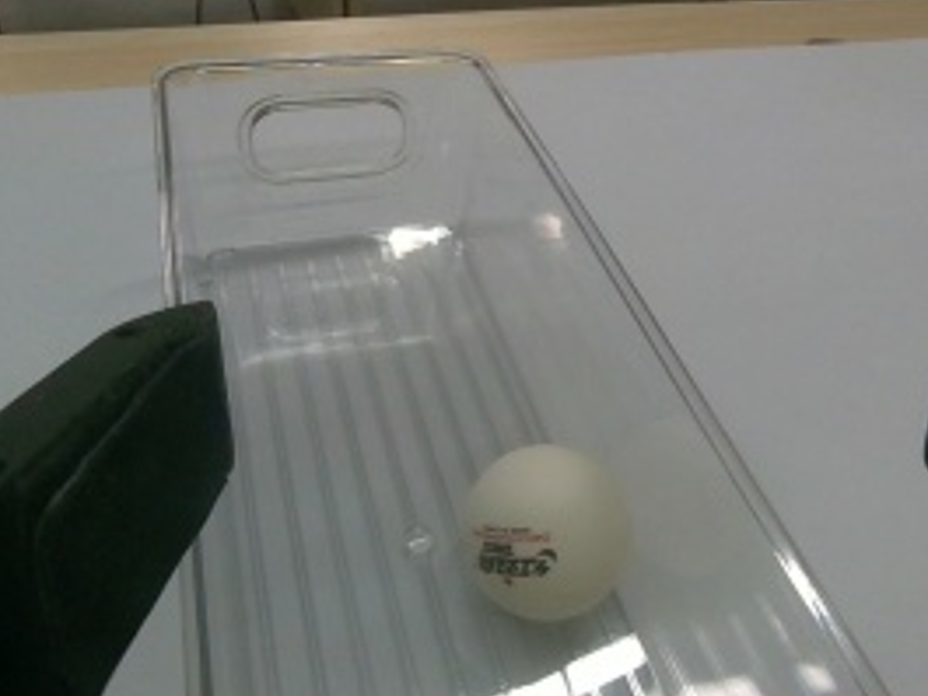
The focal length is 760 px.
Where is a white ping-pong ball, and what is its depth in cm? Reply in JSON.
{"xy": [544, 533], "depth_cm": 16.5}
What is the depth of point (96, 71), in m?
0.38
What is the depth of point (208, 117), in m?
0.23
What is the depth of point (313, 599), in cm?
19.0
